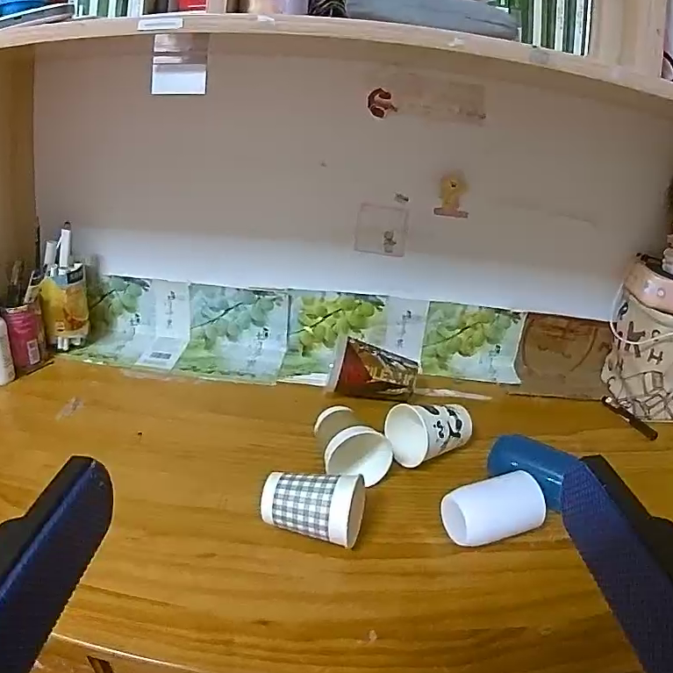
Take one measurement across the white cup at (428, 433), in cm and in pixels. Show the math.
Actual span ≈ 6.1 cm
Edge pixels: (428, 404), (428, 459)
Apparent span = 459 - 404 = 55 px
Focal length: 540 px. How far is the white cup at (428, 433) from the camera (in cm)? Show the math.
Distance from the camera = focal length × actual span / apparent span = 540 × 6.1 / 55 = 59.9 cm
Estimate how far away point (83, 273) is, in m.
0.75
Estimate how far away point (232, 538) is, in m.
0.47
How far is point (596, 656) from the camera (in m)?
0.35
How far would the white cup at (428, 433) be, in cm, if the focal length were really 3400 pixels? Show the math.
Distance from the camera = focal length × actual span / apparent span = 3400 × 6.1 / 55 = 377.1 cm
